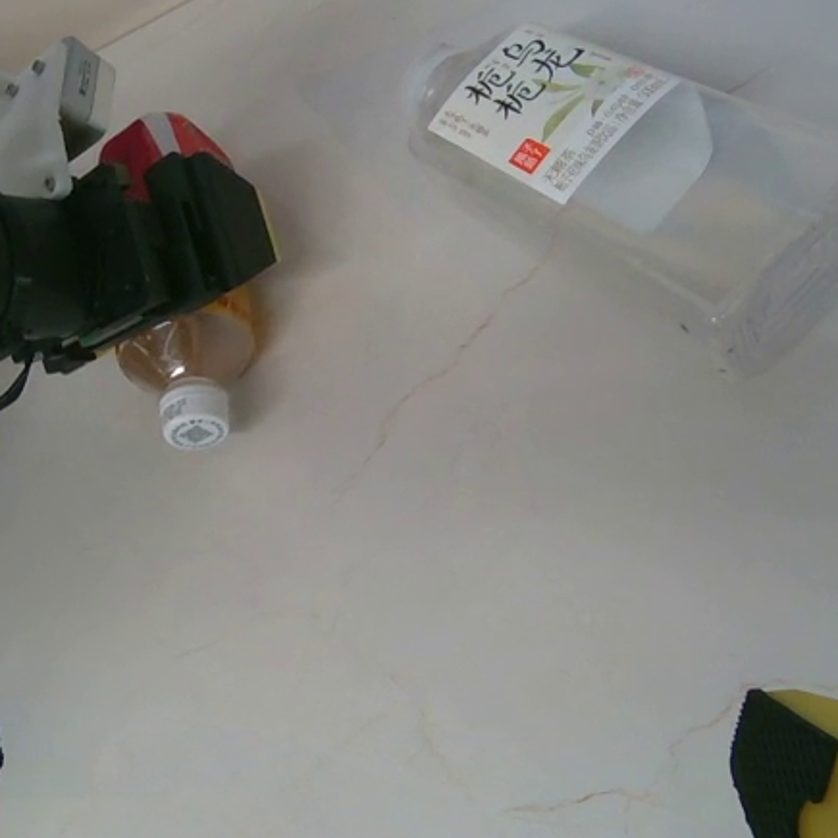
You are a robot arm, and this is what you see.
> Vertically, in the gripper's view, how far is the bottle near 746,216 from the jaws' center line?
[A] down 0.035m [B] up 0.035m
B
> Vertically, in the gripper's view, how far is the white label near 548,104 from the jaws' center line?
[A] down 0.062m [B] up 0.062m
B
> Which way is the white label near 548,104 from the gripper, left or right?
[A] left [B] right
B
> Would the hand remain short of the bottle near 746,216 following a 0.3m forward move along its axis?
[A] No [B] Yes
A
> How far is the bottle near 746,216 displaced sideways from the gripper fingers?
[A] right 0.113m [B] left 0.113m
A
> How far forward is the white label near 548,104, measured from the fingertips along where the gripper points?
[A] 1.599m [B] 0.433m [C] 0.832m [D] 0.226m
D
